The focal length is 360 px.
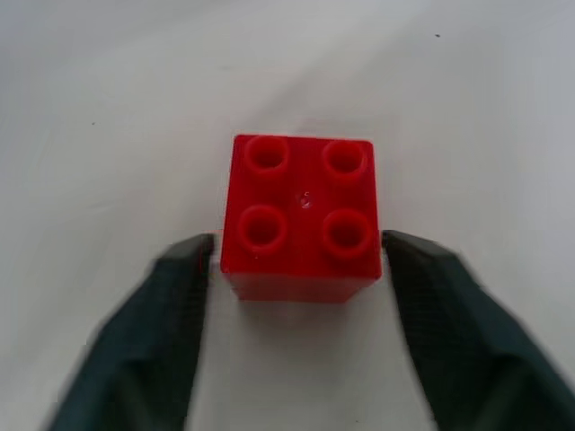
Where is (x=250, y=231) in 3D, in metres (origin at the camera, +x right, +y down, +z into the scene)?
(-0.007, 0.004, 0.080)

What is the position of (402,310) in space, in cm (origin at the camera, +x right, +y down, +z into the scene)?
(3.0, 2.4, 8.8)

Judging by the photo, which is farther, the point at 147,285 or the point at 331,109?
the point at 331,109

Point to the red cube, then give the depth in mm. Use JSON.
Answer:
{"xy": [300, 216], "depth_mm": 82}

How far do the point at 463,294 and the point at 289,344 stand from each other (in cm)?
4.8

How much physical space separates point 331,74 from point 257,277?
0.290 ft

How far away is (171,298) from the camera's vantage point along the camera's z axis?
67 mm

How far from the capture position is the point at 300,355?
0.09 metres

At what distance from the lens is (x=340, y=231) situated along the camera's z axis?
0.265ft

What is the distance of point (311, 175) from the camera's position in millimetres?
85

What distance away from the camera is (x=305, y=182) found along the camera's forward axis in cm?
8.5

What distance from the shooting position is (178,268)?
0.07 m

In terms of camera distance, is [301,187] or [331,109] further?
[331,109]

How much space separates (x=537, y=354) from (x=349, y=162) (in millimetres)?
54

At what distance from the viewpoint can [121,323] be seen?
64 mm

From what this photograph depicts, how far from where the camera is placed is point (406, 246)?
0.282 ft

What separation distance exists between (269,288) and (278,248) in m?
0.02
